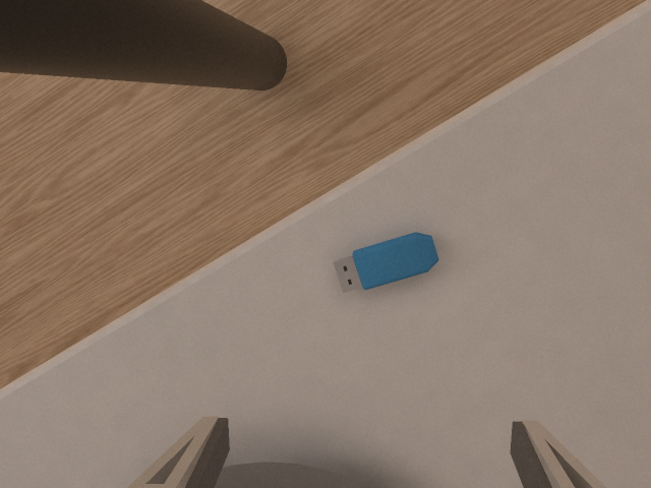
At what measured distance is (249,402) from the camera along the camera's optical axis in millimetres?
275

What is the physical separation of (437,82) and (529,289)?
0.76 meters

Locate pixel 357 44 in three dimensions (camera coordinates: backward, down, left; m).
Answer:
(-0.951, -0.325, -0.053)

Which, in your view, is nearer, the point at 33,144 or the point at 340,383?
the point at 340,383

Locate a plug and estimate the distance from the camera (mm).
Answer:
(387, 261), 244 mm

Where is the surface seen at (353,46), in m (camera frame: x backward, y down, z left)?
(-0.953, -0.322, -0.046)

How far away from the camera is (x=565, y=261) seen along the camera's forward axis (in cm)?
24.3

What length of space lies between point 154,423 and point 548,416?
18.4cm

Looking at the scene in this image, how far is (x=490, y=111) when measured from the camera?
23.2 cm

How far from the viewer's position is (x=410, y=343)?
0.26m

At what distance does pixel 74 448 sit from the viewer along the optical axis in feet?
0.95

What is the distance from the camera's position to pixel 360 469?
0.28m

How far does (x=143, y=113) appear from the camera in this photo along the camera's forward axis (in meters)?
1.02

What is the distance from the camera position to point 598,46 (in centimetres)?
22.2

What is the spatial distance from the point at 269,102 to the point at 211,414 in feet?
2.56

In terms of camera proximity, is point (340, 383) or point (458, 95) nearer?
point (340, 383)

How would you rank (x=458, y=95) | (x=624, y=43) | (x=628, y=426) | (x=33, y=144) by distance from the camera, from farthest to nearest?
(x=33, y=144) → (x=458, y=95) → (x=628, y=426) → (x=624, y=43)

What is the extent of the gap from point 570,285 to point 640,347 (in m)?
0.04
